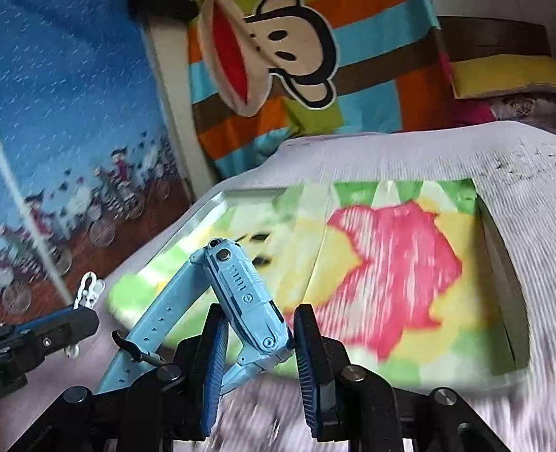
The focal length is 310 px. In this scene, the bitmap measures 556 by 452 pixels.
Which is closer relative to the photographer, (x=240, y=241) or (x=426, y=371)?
(x=426, y=371)

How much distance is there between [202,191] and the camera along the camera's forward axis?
5.081 feet

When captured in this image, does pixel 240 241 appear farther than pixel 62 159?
No

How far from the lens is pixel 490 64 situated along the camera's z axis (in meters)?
0.922

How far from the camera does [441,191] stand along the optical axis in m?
0.330

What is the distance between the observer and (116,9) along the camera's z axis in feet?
2.938

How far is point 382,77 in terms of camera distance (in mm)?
1278

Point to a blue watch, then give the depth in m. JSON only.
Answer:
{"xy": [242, 298], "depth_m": 0.107}

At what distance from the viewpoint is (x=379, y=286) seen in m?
0.274

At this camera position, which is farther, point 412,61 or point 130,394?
point 412,61

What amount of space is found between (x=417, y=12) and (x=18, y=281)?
71.58 inches

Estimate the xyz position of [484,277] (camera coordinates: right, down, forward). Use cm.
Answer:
(19.5, 4.6, 24.5)

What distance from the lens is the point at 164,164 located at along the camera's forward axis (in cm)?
121.8

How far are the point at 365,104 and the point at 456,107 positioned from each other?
0.457 metres

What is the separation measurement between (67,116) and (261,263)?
2.856 feet

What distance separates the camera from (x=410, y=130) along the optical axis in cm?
125.4

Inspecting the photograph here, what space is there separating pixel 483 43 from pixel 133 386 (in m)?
1.799

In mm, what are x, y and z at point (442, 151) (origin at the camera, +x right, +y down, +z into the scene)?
(268, -121, 446)
